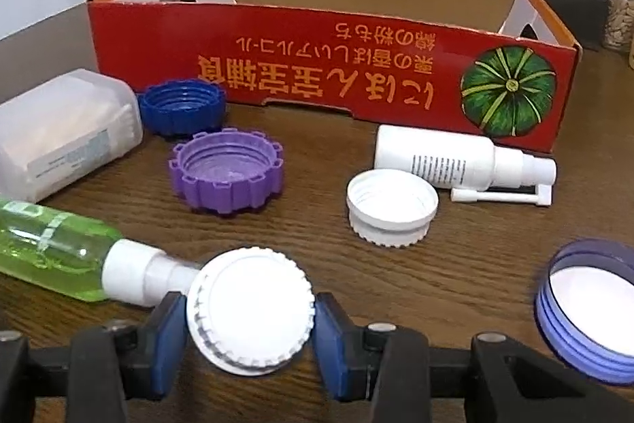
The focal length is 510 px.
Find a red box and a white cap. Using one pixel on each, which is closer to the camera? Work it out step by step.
Red box: pixel (386, 44), depth: about 28.3 cm
White cap: pixel (249, 300), depth: about 13.9 cm
Comparison: 13.9 < 28.3
Closer to the camera: white cap
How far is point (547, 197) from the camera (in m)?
0.233
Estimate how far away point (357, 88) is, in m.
0.307
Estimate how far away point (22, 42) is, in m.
0.524
